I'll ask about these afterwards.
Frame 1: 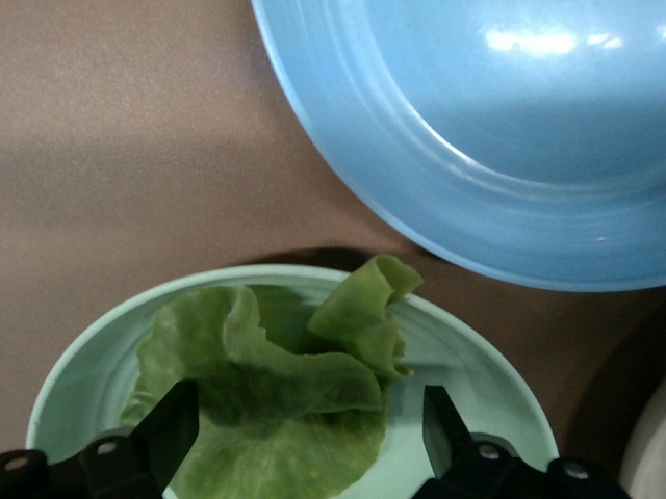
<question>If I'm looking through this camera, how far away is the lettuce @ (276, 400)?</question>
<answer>I'd say 14.5 centimeters.</answer>
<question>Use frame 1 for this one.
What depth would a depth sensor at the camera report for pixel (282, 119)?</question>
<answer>Estimated at 13.5 centimeters.</answer>
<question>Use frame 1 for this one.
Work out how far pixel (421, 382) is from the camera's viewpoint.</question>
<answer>About 15.6 centimeters from the camera.</answer>
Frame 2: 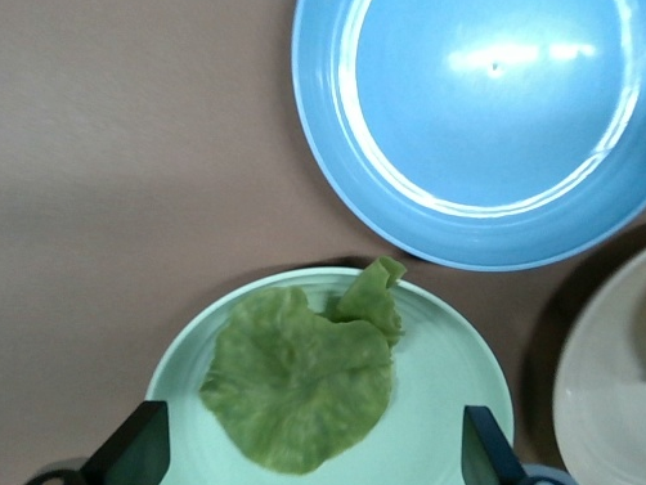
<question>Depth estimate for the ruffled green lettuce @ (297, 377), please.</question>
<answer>27.4 centimeters from the camera.</answer>
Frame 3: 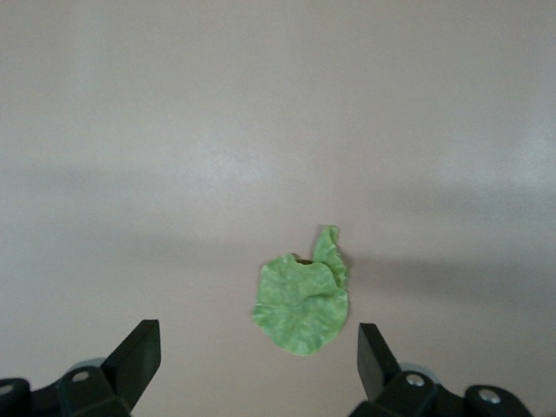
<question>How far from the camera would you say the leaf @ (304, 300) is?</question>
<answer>It's 37.8 centimeters away.</answer>
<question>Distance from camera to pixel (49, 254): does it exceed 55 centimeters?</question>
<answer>No</answer>
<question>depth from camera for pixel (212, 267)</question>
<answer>It's roughly 39.8 centimeters from the lens.</answer>
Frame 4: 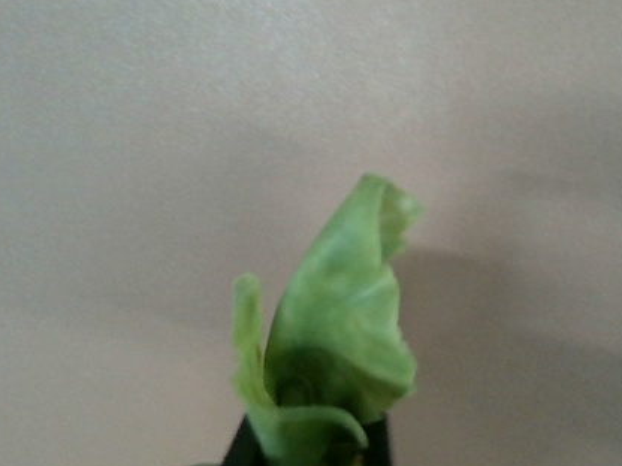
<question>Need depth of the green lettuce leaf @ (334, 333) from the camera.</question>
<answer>That's 14.3 centimeters.</answer>
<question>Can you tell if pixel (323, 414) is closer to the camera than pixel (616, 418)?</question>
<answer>Yes</answer>
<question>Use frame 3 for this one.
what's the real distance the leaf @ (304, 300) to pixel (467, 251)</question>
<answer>They're about 18.1 centimeters apart.</answer>
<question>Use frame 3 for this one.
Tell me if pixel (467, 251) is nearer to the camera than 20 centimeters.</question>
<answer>No</answer>
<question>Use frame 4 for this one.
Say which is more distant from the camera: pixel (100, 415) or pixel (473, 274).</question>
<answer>Pixel (100, 415), I'd say.</answer>
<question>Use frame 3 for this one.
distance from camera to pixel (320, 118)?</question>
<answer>I'd estimate 36.3 centimeters.</answer>
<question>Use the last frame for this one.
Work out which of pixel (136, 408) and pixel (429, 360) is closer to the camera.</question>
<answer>It looks like pixel (429, 360) is nearer.</answer>
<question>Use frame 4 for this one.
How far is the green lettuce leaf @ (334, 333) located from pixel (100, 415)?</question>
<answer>I get 18.6 centimeters.</answer>
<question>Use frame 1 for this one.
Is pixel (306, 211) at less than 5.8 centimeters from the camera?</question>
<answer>No</answer>
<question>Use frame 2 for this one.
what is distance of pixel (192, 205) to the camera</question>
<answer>The camera is 27.0 centimeters from pixel (192, 205).</answer>
